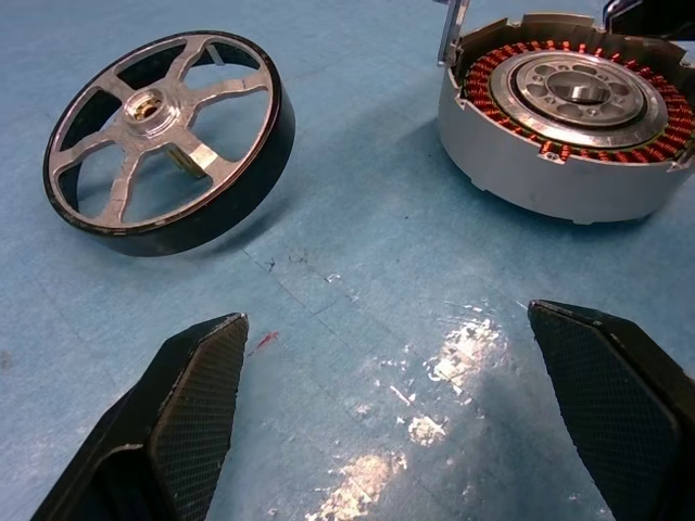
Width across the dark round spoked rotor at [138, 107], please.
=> 76 mm
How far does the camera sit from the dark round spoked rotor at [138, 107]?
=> 128 mm
